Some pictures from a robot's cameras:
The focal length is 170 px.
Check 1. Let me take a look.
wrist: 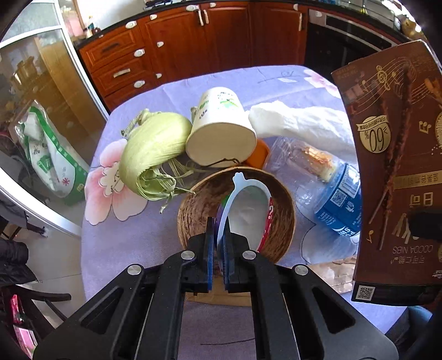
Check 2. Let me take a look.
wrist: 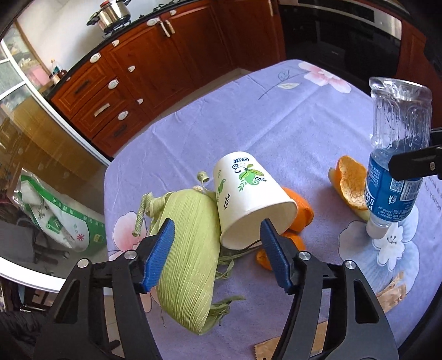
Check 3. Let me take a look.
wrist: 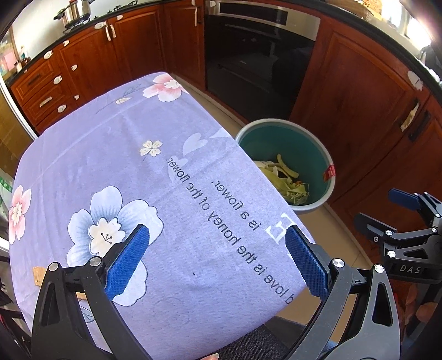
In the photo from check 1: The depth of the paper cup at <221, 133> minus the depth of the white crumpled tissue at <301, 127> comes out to 3.0cm.
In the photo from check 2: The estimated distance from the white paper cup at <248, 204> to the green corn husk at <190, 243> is 5.3cm.
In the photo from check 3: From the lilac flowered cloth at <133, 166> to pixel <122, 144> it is 6.1cm.
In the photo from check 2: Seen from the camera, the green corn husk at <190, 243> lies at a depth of 12.2cm.
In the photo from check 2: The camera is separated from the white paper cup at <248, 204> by 12.1cm.
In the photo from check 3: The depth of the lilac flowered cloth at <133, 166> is 24.1cm.
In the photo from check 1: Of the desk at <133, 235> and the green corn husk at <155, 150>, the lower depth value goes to the green corn husk.
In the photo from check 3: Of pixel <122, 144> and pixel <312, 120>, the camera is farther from pixel <312, 120>.
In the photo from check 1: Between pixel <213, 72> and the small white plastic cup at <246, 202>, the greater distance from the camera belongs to pixel <213, 72>.
